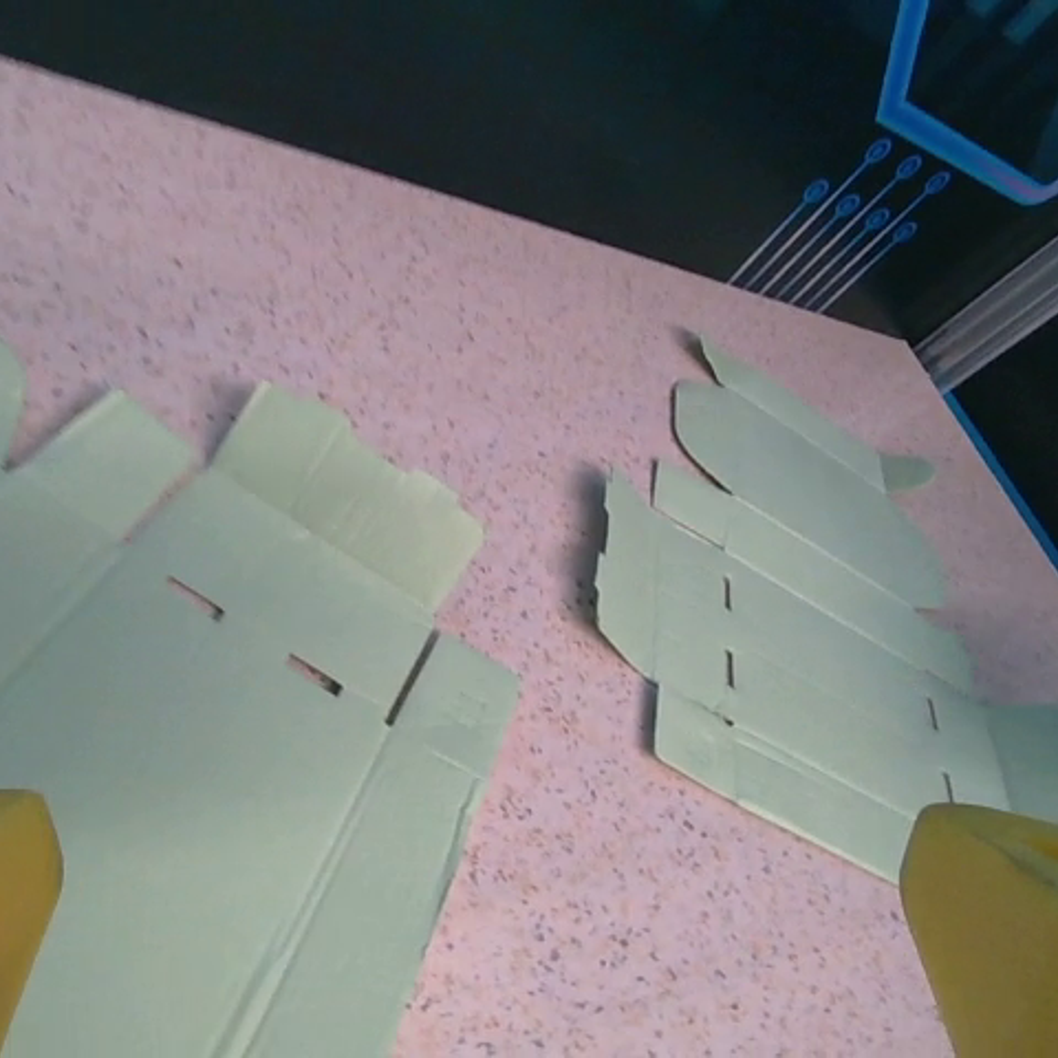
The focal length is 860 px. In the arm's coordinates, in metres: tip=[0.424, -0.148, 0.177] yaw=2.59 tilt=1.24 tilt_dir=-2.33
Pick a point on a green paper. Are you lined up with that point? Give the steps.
Green paper: pixel (195, 684)
Going straight down, the gripper lands: below the image
Offset right in the image ≈ -0.007 m
Offset up in the image ≈ 0.097 m
Image right, in the arm's axes = (cos(yaw), sin(yaw)) = (cos(2.59), sin(2.59)) = (-0.852, 0.524)
Image up, in the arm's axes = (-sin(yaw), cos(yaw)) = (-0.524, -0.852)
Move = offset right × image right + offset up × image up = -0.007 × (-0.852, 0.524) + 0.097 × (-0.524, -0.852) = (-0.045, -0.086) m
New position = tip + move = (0.424, -0.148) + (-0.045, -0.086) = (0.379, -0.234) m
Distance to move = √((-0.045)² + (-0.086)²) = 0.097 m
Lined up (within 0.02 m)? 0.097 ≥ 0.02, so no
